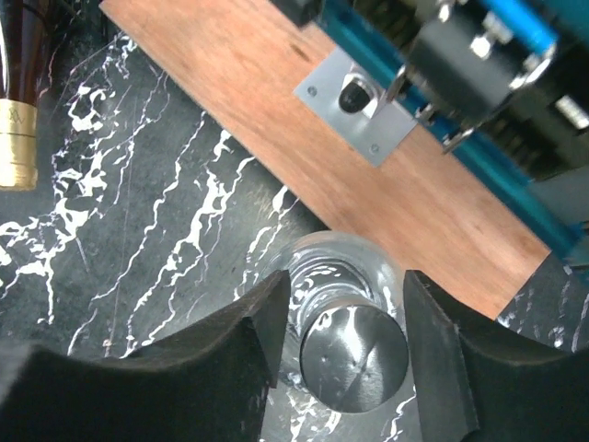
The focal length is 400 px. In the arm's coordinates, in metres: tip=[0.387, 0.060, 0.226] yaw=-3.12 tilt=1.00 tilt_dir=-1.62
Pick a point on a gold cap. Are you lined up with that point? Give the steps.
Gold cap: pixel (10, 115)
Spot straight below the gripper: (323, 275)
Gap right in the picture ≈ -0.230 m
Gap up in the picture ≈ 0.118 m
Picture right, in the arm's axes = (cos(yaw), sin(yaw)) = (cos(-3.12), sin(-3.12)) = (-1.000, -0.022)
Picture up, in the arm's axes = (-sin(yaw), cos(yaw)) = (0.022, -1.000)
Move = gap right · picture right + gap up · picture up = -0.230 · (-1.000, -0.022) + 0.118 · (0.022, -1.000) = (0.233, -0.113) m
Goal = tip + move = (0.387, 0.060) + (0.233, -0.113) = (0.620, -0.053) m
Length of the move = √(0.233² + (-0.113)²) = 0.259 m
Lined up (within 0.02 m)? 0.259 ≥ 0.02, so no
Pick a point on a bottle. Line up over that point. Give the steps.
Bottle: pixel (10, 28)
Spot straight below the gripper: (323, 275)
Gap right in the picture ≈ -0.232 m
Gap up in the picture ≈ 0.183 m
Picture right, in the arm's axes = (cos(yaw), sin(yaw)) = (cos(-3.12), sin(-3.12)) = (-1.000, -0.022)
Picture up, in the arm's axes = (-sin(yaw), cos(yaw)) = (0.022, -1.000)
Move = gap right · picture right + gap up · picture up = -0.232 · (-1.000, -0.022) + 0.183 · (0.022, -1.000) = (0.236, -0.178) m
Goal = tip + move = (0.387, 0.060) + (0.236, -0.178) = (0.623, -0.118) m
Length of the move = √(0.236² + (-0.178)²) = 0.296 m
Lined up to begin with (within 0.02 m)? 0.296 ≥ 0.02, so no
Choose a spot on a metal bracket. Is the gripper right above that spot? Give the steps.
Metal bracket: pixel (375, 128)
Spot straight below the gripper: (323, 275)
Gap right in the picture ≈ 0.046 m
Gap up in the picture ≈ 0.130 m
Picture right, in the arm's axes = (cos(yaw), sin(yaw)) = (cos(-3.12), sin(-3.12)) = (-1.000, -0.022)
Picture up, in the arm's axes = (-sin(yaw), cos(yaw)) = (0.022, -1.000)
Move = gap right · picture right + gap up · picture up = 0.046 · (-1.000, -0.022) + 0.130 · (0.022, -1.000) = (-0.043, -0.131) m
Goal = tip + move = (0.387, 0.060) + (-0.043, -0.131) = (0.344, -0.071) m
Length of the move = √((-0.043)² + (-0.131)²) = 0.138 m
Lined up (within 0.02 m)? 0.138 ≥ 0.02, so no
